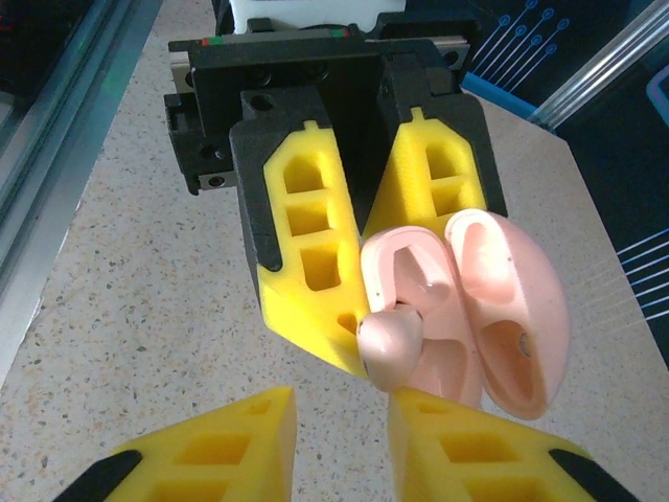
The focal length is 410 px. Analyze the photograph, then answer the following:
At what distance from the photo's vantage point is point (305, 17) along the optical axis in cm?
11.9

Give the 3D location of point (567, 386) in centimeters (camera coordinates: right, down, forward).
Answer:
(24.5, 13.9, 43.0)

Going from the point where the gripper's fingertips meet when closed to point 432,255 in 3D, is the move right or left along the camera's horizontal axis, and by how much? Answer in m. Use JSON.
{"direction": "right", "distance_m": 0.021}

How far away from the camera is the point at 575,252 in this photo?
58.1 centimetres

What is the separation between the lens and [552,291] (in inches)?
3.35

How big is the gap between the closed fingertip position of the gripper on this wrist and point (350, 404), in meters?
0.23

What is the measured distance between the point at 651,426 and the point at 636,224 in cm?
31.1

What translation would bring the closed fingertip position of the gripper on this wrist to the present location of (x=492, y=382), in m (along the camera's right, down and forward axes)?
(0.035, -0.005, 0.002)

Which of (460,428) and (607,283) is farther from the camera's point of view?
(607,283)

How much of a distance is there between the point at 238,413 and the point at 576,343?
50.5 centimetres

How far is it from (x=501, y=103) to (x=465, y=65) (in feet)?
2.34

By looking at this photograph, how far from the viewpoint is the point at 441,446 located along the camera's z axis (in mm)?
65

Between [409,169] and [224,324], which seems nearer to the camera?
[409,169]

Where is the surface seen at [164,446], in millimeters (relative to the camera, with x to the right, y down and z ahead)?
(-27, 31, 65)

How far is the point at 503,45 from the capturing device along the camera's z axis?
2.312 ft

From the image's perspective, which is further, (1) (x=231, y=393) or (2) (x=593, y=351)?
(2) (x=593, y=351)

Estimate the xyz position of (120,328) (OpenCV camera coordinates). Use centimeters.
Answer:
(-13.7, 4.7, 25.9)

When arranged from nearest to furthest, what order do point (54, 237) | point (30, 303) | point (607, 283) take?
point (30, 303)
point (54, 237)
point (607, 283)

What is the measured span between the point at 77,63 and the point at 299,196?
1.180ft

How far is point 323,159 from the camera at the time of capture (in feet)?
0.33

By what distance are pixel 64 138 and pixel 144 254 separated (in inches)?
4.62

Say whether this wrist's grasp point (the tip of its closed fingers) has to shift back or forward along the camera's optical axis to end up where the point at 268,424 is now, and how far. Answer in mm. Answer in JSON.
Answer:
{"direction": "back", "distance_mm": 21}

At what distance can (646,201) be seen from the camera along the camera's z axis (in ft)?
2.04

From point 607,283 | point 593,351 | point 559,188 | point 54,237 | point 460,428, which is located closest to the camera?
point 460,428

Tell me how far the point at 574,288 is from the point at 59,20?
623 millimetres

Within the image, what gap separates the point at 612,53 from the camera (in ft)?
2.29

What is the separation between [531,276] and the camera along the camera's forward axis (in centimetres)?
8.4
